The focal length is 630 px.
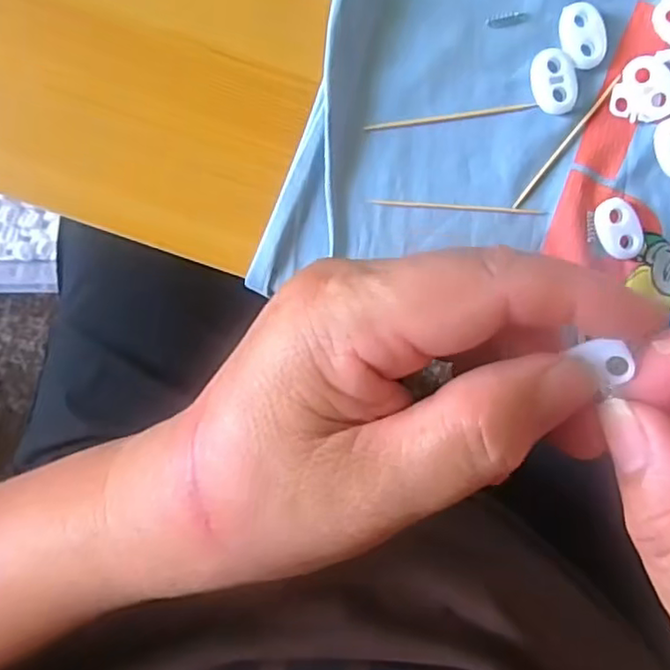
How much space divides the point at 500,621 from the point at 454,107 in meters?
0.197

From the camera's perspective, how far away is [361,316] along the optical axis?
13.3 cm

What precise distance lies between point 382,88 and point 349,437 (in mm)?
129

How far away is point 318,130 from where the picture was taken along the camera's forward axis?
0.695ft

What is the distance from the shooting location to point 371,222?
0.724 ft

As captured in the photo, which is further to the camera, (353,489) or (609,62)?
(609,62)

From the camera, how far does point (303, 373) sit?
5.35 inches

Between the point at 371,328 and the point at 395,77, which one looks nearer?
the point at 371,328

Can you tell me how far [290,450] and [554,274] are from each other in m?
0.067

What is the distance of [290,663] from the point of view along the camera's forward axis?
23.5 centimetres

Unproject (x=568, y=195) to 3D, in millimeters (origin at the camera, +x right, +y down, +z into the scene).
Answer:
(84, -50, 211)

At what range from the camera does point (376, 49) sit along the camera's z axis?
207 mm

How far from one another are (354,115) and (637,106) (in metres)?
0.101

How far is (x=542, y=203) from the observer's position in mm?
216

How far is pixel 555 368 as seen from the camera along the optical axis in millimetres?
138

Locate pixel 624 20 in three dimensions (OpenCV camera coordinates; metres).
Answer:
(0.103, -0.112, 0.201)

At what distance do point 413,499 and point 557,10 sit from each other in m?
0.173

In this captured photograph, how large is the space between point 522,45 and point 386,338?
0.453 ft

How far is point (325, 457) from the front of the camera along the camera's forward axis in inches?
5.45

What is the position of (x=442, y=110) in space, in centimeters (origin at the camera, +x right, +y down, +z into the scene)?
(3.9, -8.0, 21.2)
